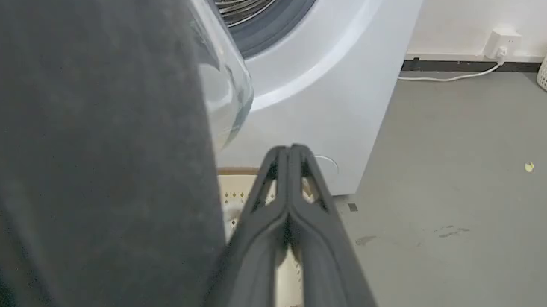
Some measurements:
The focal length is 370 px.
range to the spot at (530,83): 119.1cm
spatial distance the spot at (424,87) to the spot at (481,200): 45.9cm
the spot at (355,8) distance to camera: 47.7cm
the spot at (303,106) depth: 55.5cm
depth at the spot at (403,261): 66.1cm
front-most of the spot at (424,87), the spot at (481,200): The spot at (481,200)
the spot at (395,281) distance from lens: 63.1cm
